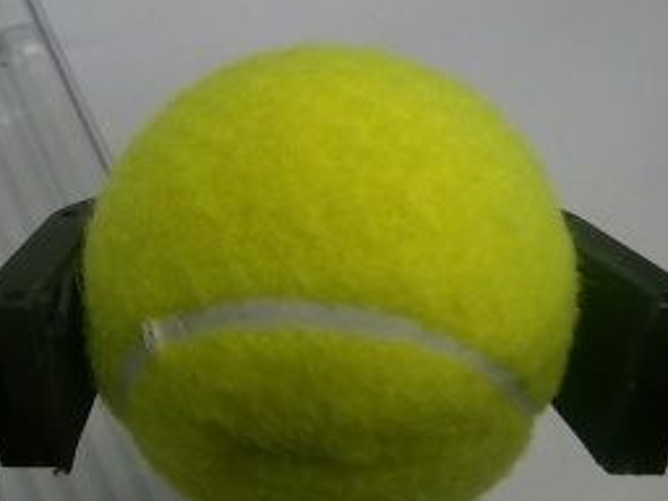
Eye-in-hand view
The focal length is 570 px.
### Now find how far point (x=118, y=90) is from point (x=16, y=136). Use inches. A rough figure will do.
roughly 2 in

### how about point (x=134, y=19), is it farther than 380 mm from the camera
No

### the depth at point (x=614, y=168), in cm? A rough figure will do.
32 cm from the camera.

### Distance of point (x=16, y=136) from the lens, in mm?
The camera is 199 mm from point (x=16, y=136).

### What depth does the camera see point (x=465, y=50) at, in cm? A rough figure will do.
I'd estimate 30 cm.

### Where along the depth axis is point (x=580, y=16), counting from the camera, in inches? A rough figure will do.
I'd say 14 in.

